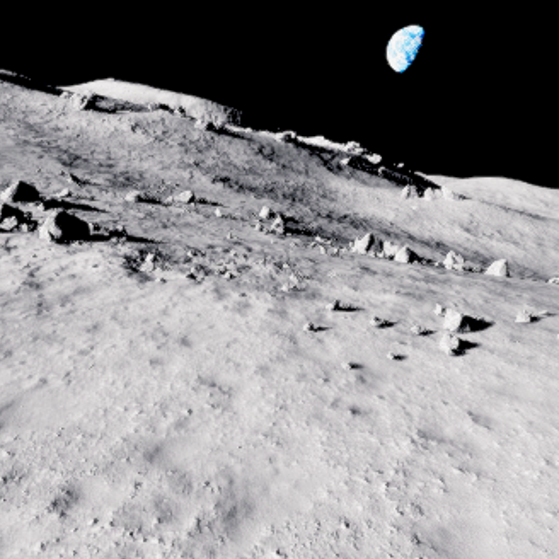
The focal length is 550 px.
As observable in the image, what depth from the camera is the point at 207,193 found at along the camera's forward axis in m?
61.4

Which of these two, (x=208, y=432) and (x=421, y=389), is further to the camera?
(x=421, y=389)

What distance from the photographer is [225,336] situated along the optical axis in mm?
12601

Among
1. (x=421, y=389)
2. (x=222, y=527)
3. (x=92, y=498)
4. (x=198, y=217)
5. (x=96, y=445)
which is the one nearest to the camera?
(x=222, y=527)

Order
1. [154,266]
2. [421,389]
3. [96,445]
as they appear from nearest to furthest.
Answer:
[96,445] → [421,389] → [154,266]

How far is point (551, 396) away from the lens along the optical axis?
9277 mm

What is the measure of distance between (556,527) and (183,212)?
133 feet

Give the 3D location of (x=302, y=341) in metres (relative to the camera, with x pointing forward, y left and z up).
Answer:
(12.29, -0.59, -1.37)

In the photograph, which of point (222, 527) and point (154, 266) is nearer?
point (222, 527)

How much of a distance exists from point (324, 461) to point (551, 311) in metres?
9.54

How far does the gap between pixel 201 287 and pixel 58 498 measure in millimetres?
9756

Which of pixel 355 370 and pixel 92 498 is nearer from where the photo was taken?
pixel 92 498

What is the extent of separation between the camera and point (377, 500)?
275 inches

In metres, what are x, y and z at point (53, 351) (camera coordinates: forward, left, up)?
(11.56, 4.17, -1.36)

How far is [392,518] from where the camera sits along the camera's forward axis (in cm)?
665

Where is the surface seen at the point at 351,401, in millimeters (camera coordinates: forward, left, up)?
(9403, -1291, -2086)

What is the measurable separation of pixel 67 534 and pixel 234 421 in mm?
2814

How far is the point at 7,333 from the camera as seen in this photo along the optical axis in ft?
40.7

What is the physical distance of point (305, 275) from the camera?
19214 millimetres

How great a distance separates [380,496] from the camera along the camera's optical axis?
704 centimetres

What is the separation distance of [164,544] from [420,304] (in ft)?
33.8

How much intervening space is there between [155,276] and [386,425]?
1086 cm

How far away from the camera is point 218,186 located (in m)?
70.9
